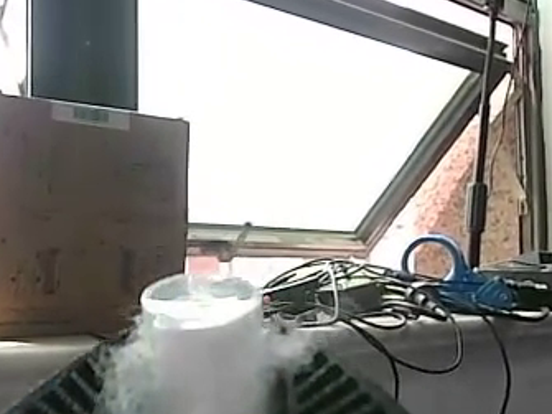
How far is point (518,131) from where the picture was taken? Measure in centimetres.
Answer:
about 164.0 cm
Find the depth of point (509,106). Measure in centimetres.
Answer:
about 164.1 cm
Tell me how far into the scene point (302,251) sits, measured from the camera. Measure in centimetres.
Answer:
about 154.9 cm
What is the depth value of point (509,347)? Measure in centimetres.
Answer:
about 105.7 cm
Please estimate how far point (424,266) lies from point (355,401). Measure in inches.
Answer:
about 42.8 in
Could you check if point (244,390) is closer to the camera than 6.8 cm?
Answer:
no
